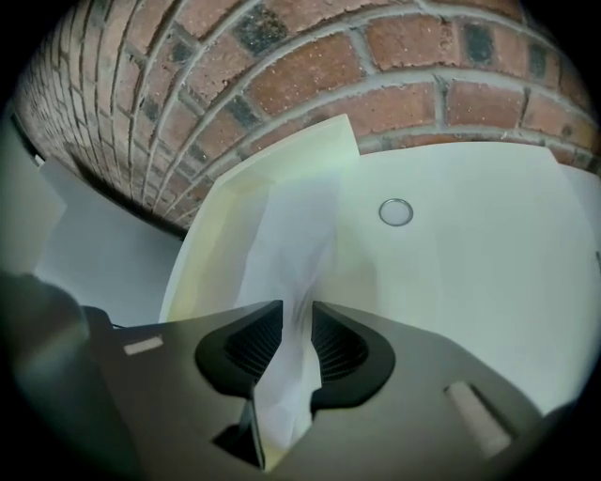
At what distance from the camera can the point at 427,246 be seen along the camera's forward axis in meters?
0.09

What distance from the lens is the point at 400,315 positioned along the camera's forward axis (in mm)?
78

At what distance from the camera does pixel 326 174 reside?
0.17 meters

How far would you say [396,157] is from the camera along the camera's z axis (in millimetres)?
129

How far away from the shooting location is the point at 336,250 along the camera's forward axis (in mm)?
125

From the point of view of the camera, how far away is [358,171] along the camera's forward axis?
0.489 ft

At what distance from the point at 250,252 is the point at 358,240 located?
13.1 centimetres

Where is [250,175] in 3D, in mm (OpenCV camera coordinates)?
(-77, -94, 205)

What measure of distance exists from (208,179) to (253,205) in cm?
13.7

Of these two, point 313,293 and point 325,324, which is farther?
point 313,293

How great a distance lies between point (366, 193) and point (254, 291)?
0.16 metres

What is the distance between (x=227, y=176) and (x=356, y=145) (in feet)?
0.67

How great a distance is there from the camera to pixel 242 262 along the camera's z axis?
180mm

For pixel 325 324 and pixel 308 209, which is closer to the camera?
pixel 325 324

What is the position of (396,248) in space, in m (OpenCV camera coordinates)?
(0.076, 0.010, 0.098)

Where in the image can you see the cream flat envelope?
(203, 259)

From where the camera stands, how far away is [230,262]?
0.612 ft

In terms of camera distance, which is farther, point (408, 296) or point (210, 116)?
point (210, 116)
